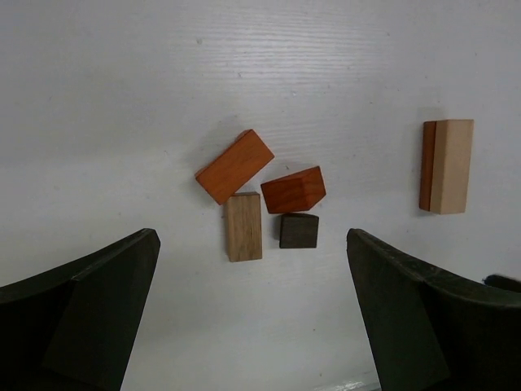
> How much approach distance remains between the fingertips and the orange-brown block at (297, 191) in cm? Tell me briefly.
About 9.7 centimetres, forward only.
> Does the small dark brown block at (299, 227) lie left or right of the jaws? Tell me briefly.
From what I can see, right.
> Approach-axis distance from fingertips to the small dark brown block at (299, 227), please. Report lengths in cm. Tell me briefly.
About 8.0 centimetres.
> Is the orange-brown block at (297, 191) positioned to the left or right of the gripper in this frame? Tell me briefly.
The orange-brown block at (297, 191)? right.
